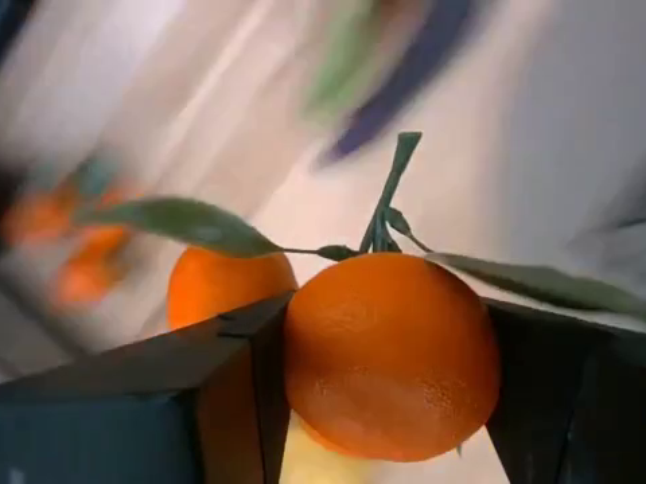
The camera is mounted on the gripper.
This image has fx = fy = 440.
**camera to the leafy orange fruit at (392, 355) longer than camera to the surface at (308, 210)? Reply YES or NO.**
NO.

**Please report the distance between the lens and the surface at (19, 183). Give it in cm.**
Estimated at 36.1 centimeters.

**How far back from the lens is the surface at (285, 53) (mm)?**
The camera is 321 millimeters from the surface at (285, 53).

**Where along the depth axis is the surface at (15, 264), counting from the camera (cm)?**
Roughly 36.3 centimeters.

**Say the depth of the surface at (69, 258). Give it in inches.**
The surface at (69, 258) sits about 14.0 inches away.

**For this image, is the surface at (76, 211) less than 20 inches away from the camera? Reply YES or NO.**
YES.

